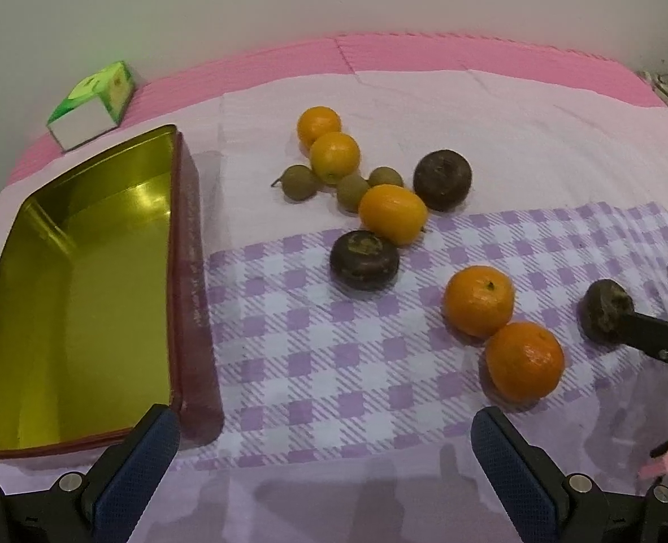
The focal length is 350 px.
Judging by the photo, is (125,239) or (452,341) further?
(125,239)

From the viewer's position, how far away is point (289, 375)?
0.174 m

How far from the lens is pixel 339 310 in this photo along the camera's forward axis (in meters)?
0.192

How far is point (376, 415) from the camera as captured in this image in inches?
6.21

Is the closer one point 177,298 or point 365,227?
point 177,298

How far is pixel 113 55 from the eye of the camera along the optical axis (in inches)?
14.82

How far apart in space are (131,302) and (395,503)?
0.202 m

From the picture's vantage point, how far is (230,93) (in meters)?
0.360

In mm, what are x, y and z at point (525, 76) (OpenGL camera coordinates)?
(260, 273, -367)

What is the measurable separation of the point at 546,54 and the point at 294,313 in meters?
0.598

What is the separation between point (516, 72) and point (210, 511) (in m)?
0.557

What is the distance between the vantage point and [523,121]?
295 mm

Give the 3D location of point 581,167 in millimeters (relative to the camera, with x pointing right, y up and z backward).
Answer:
(230, 104, -255)

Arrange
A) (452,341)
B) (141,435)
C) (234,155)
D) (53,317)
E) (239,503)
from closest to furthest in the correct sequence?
(141,435) < (239,503) < (452,341) < (53,317) < (234,155)

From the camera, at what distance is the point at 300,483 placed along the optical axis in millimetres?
141

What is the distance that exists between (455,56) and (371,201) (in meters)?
0.353

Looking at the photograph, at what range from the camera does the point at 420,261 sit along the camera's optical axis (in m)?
0.207

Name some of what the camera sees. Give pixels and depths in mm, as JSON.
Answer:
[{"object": "empty gold-lined red tin", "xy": [80, 297], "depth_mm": 213}]
